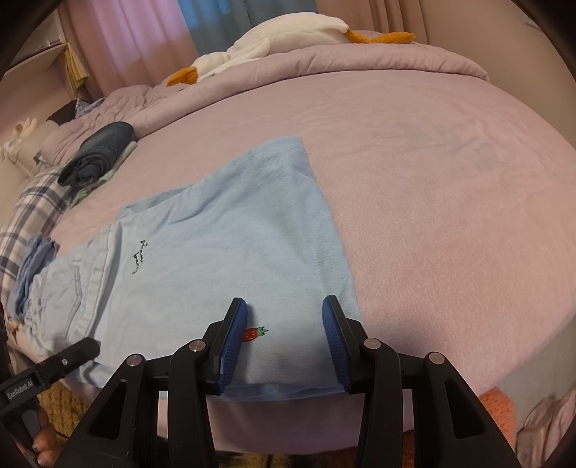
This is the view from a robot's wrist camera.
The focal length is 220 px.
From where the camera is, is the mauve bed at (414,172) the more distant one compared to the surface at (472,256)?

yes

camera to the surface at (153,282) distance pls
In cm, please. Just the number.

14.8

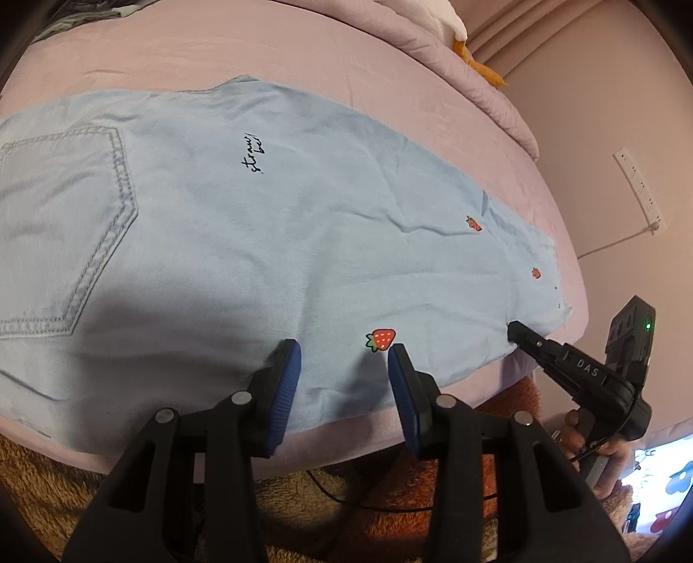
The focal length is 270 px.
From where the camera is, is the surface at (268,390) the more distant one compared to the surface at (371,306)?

no

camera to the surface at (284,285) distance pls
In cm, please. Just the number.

11.3

